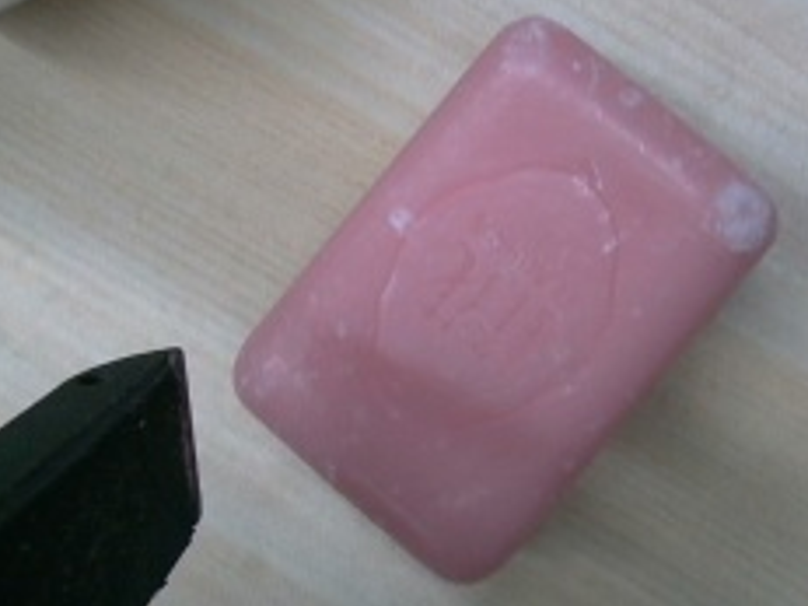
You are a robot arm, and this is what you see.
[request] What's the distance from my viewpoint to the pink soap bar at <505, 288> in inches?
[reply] 4.3 in or so.
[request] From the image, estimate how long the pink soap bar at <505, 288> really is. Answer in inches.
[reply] It's 2.9 in long.
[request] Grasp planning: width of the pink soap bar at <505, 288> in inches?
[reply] About 2.0 in across.
